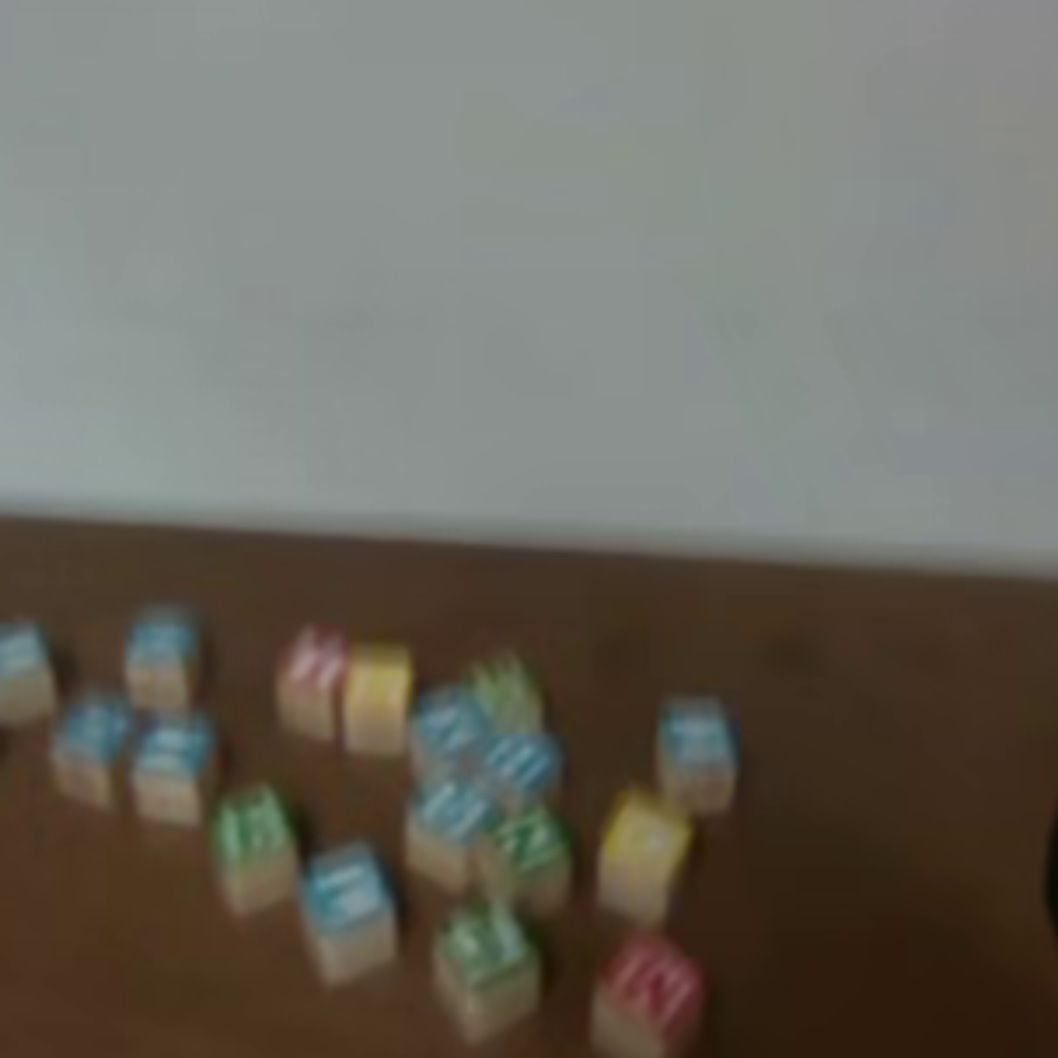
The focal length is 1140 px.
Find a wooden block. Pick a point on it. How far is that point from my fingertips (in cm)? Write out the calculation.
Where the fingertips would meet: pixel (447, 878), depth: about 9.5 cm
Wooden block: pixel (651, 993), depth: about 40.7 cm
Forward = object depth - fingertip depth = 40.7 - 9.5 = 31.2 cm
Right of the fingertips: about 7.3 cm
Down from the fingertips: about 15.7 cm
Distance = sqrt(forward^2 + right^2 + down^2) = sqrt(31.2^2 + 7.3^2 + 15.7^2) = 35.7 cm
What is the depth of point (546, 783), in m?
0.497
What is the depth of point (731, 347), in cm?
60.0
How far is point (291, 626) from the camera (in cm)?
62.7
